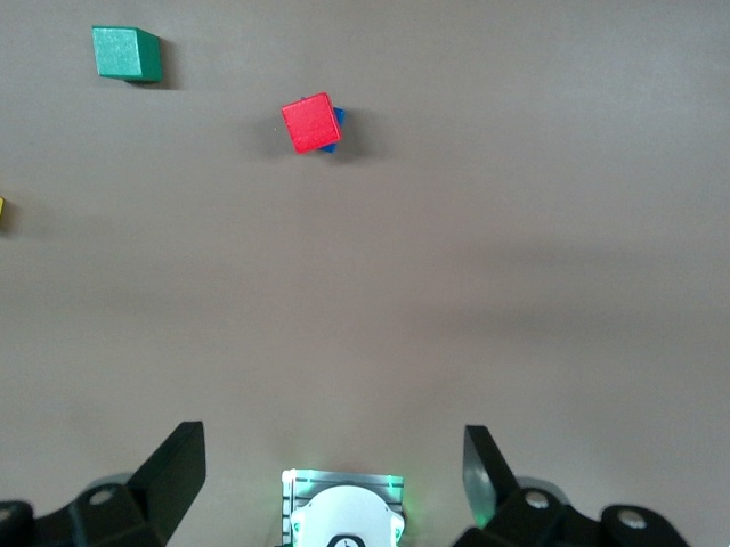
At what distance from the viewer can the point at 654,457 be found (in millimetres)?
689

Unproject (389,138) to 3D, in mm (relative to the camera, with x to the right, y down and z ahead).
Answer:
(26, -169, 544)

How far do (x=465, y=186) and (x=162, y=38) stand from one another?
0.403 metres

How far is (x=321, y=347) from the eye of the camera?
0.634 meters

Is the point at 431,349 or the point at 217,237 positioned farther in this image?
the point at 431,349

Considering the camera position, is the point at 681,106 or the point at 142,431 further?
the point at 142,431

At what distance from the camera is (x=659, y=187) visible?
0.558m

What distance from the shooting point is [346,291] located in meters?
0.607

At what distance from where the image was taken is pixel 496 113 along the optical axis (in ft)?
1.750

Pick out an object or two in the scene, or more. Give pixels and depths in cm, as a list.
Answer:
- blue cube (340, 114): 49.8 cm
- green cube (126, 54): 47.1 cm

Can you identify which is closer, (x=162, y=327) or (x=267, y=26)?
(x=267, y=26)

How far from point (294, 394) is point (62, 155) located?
445 mm

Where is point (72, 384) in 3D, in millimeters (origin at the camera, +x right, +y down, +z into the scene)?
(-446, 165, 659)

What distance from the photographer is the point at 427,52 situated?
1.683 feet

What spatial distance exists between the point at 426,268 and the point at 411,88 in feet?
0.745

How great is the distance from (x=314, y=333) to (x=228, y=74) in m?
0.350

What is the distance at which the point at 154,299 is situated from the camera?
0.614m

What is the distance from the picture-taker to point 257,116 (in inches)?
21.16
